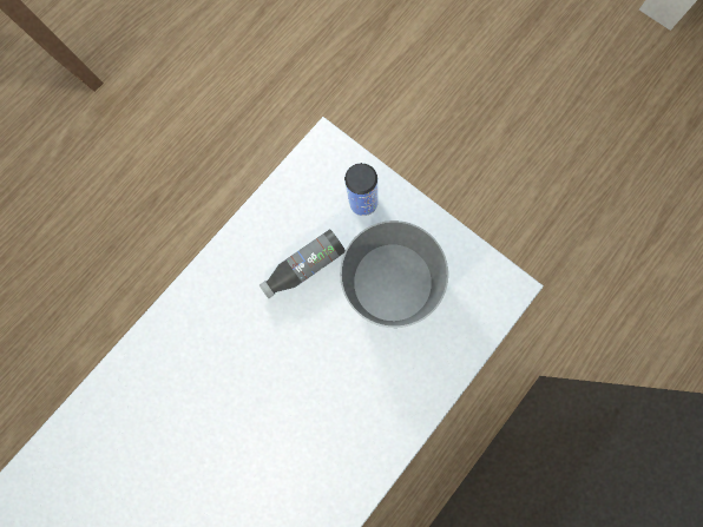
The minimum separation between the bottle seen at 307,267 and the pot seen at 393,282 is 2 cm.
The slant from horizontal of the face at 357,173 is 1 deg.
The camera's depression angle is 79 deg.
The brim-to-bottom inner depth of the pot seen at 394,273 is 10 cm.
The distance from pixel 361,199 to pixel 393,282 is 17 cm.
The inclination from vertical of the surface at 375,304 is 90 deg.
